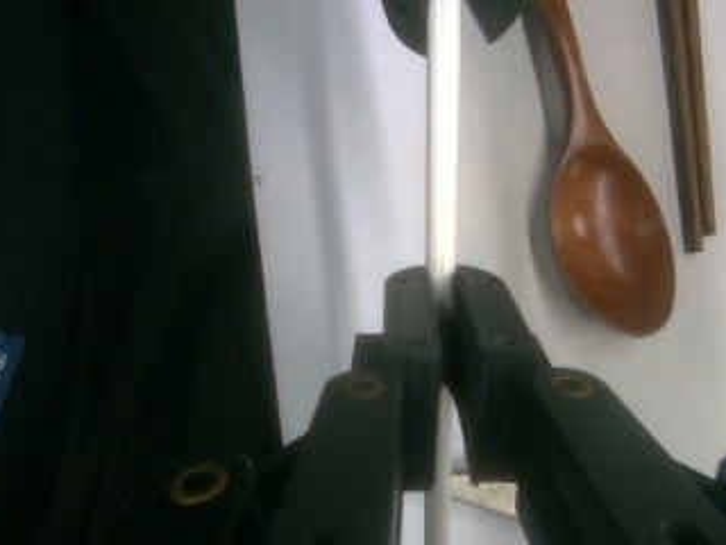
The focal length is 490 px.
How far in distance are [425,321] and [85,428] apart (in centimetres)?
17.4

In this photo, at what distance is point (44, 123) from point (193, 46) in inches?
2.45

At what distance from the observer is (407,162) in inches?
6.65

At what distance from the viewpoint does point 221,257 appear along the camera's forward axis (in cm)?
17.8

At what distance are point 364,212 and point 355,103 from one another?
38mm

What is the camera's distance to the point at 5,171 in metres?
0.18

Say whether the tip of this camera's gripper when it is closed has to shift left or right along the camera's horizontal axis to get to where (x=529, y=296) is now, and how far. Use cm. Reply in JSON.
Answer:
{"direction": "right", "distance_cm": 4.2}

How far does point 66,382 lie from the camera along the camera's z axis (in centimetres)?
19.3

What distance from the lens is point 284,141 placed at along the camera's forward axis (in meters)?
0.17

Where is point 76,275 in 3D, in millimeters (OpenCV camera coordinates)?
(-109, 1, 196)

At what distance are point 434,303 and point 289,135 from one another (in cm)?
10.1

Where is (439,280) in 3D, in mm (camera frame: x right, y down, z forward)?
(14, 1, 90)

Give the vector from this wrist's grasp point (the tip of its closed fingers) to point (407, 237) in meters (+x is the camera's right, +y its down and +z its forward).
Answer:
(-0.001, -0.019, 0.056)

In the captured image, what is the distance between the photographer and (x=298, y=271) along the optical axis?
0.543ft

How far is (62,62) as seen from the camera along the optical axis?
190 mm

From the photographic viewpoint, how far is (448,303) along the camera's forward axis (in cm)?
9.1

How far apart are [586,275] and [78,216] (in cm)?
18.7

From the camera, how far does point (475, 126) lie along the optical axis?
17.1 cm

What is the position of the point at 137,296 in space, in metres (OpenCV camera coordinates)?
(-0.089, 0.009, 0.202)

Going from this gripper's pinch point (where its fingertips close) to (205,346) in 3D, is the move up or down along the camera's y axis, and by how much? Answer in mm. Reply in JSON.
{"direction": "down", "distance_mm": 22}

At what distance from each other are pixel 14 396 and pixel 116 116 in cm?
10.8

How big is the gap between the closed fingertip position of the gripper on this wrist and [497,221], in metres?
0.07

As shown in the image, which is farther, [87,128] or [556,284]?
[87,128]

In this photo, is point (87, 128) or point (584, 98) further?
point (87, 128)
